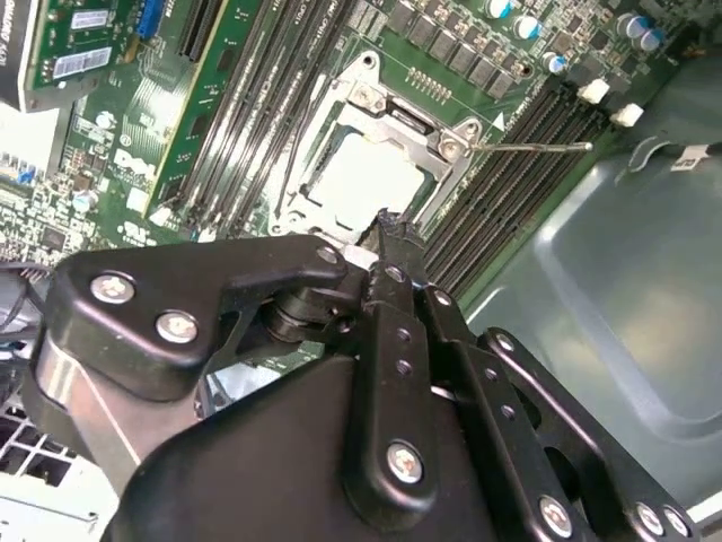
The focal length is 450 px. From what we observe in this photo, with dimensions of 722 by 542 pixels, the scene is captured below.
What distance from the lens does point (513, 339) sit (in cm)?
12.4

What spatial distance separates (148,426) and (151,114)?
0.181m

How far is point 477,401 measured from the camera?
3.32 inches

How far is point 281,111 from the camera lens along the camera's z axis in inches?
7.95

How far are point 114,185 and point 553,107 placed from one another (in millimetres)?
214

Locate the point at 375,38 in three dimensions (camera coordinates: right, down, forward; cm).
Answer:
(0.7, -9.7, 18.8)

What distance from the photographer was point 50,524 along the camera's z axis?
0.789ft

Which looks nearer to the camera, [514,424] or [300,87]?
[514,424]

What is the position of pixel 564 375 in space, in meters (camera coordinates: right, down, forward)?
(0.084, 0.043, 0.182)

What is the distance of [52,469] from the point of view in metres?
0.240

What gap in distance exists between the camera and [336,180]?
0.214 meters

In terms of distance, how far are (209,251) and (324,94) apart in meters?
0.132

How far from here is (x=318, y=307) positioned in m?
0.111

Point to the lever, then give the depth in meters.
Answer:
[530,146], 0.207 meters

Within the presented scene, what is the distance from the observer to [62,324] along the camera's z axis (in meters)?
0.065

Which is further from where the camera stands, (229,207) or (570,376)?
(229,207)

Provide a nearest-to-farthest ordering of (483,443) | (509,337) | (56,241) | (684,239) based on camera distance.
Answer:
(483,443) < (509,337) < (684,239) < (56,241)

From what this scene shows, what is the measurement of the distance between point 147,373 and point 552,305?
0.608 ft
